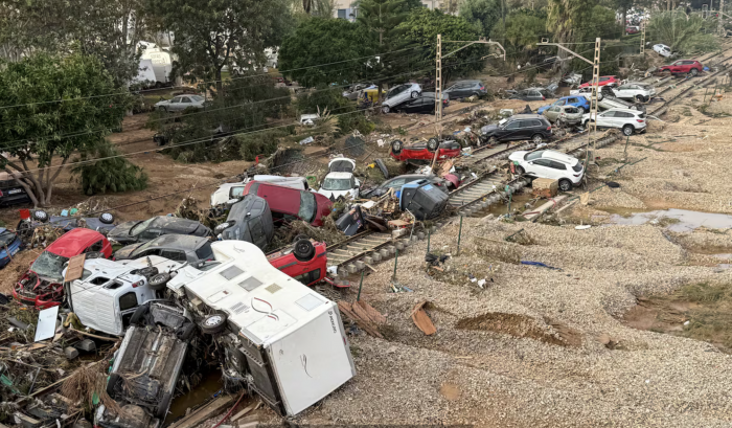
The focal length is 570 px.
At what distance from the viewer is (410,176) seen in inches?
856

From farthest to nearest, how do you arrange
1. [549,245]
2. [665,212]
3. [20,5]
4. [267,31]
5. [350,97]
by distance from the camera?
[350,97] → [267,31] → [20,5] → [665,212] → [549,245]

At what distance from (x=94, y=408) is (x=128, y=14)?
92.2 feet

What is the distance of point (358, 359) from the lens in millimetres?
10859

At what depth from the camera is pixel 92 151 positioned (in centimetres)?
2373

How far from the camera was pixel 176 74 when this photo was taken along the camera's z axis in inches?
1436

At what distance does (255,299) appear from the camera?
32.7 ft

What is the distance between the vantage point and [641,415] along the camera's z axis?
9.09 metres

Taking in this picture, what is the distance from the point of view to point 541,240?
57.9 ft

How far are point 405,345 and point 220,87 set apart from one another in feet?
89.2

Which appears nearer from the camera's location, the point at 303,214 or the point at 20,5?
the point at 303,214

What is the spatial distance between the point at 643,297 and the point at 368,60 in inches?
1151

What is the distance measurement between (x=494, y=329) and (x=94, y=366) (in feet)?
25.9

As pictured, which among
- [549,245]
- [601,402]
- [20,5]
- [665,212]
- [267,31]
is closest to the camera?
[601,402]

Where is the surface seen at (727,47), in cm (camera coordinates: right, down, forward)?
(4357, -2005, 6844)

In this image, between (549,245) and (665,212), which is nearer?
(549,245)

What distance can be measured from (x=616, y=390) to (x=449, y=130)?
25965 mm

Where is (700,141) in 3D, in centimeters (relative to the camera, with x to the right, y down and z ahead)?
(1734, -374, 2945)

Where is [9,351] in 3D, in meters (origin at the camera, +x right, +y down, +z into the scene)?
(-7.19, 2.77, 11.46)

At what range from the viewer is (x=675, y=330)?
491 inches

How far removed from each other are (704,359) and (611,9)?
63.0 m

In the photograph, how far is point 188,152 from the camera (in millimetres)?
30703

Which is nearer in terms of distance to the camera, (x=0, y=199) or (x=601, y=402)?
(x=601, y=402)
